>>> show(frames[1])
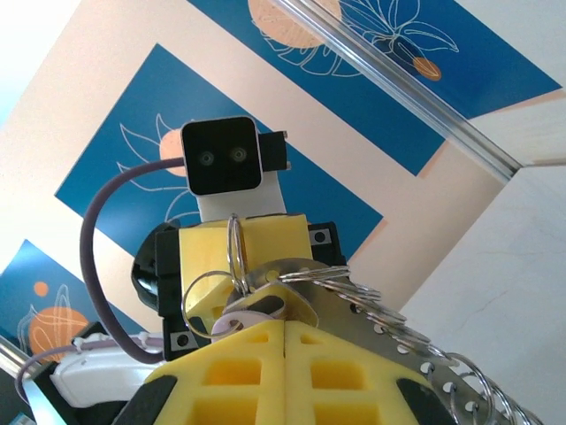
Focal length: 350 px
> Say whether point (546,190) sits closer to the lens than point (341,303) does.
no
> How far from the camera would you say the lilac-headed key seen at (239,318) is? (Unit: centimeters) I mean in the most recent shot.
10.4
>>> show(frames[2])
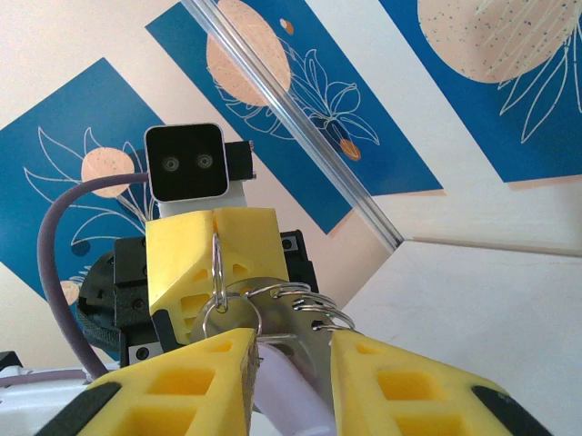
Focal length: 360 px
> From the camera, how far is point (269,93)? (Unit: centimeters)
82.1
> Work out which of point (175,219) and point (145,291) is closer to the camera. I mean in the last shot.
point (175,219)
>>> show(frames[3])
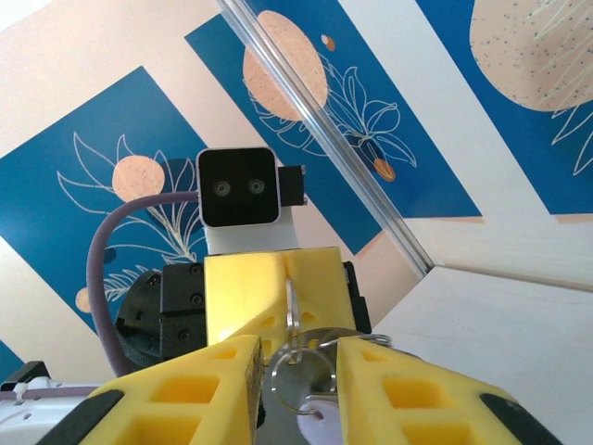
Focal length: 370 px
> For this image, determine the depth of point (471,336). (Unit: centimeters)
59.7
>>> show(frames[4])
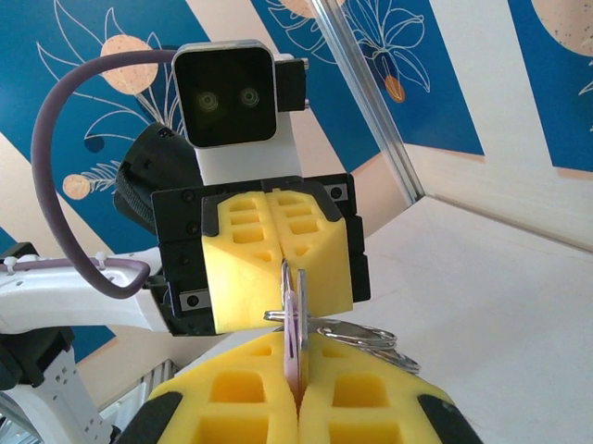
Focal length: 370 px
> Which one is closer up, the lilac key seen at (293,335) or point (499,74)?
lilac key seen at (293,335)
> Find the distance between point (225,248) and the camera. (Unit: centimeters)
11.1
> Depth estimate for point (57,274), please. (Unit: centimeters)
31.5
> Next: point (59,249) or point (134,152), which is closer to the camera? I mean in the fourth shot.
point (134,152)
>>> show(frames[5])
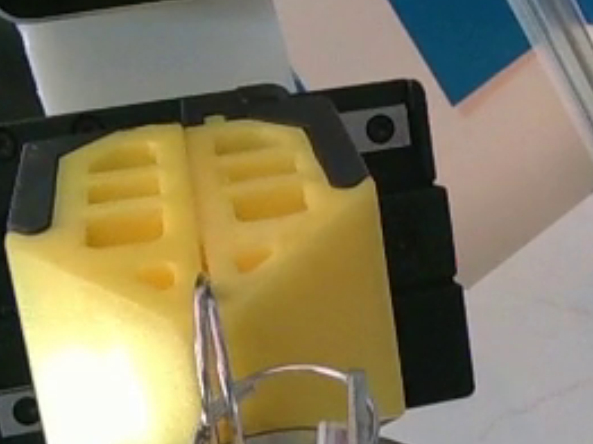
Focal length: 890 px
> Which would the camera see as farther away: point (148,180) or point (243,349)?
point (148,180)
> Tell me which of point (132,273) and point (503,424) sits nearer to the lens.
point (132,273)
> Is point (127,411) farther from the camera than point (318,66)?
no
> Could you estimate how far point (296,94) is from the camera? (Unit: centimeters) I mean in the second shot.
79.4
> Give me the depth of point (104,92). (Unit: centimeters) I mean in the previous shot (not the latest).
68.1
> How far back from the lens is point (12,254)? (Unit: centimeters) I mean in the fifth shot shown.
11.3
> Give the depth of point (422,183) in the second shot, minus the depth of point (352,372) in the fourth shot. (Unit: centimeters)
60.6
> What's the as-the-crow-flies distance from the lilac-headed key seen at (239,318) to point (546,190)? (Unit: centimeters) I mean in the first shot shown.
62.7
